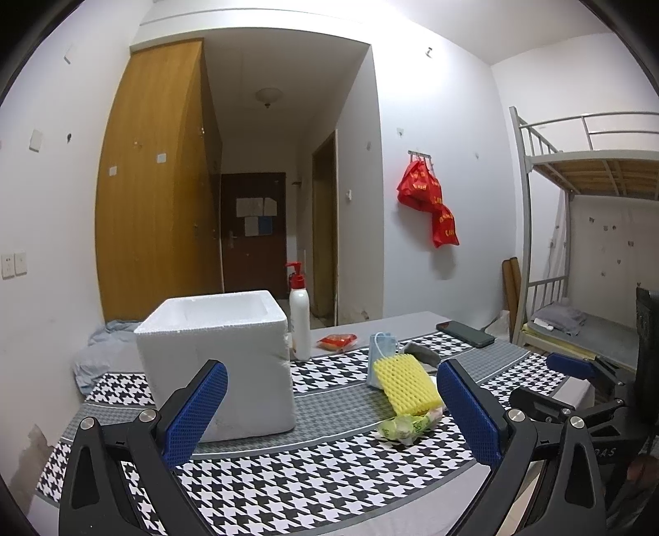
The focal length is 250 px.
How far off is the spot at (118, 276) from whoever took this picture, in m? Approx. 1.144 m
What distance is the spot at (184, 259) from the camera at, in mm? Approx. 1512 mm
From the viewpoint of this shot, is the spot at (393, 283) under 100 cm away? No
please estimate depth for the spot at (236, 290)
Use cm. Approx. 383.9 cm
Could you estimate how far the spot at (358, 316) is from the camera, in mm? Approx. 2022 mm
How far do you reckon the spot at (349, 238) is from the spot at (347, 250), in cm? Approx. 11.0 cm
